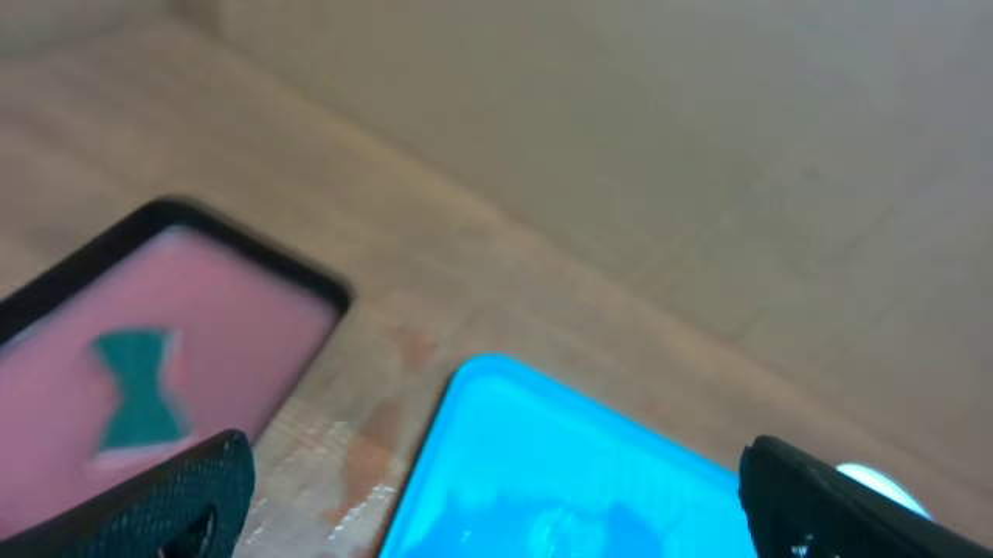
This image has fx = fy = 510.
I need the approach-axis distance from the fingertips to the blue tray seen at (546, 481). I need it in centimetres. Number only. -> 24.8
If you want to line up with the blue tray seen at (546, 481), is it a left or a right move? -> right
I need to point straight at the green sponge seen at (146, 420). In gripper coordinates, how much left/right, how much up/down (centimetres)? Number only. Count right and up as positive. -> -23.8, -16.2
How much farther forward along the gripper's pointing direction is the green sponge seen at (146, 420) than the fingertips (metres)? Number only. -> 0.191
